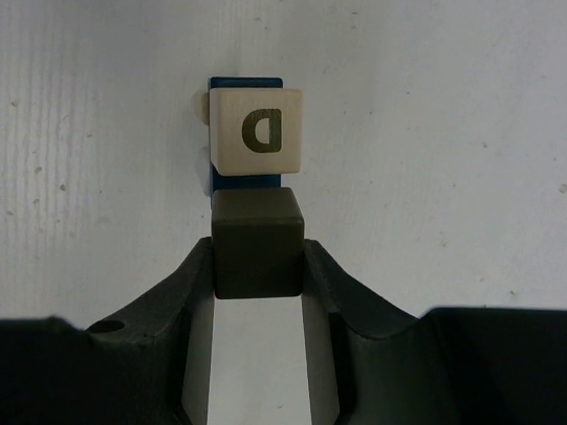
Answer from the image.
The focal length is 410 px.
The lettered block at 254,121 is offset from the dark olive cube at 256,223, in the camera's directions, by 0.1 centimeters to the left, 3.4 centimeters up and 1.6 centimeters forward.
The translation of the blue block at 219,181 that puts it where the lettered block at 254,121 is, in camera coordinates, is 1.4 centimeters to the right, 2.1 centimeters up and 1.7 centimeters back.
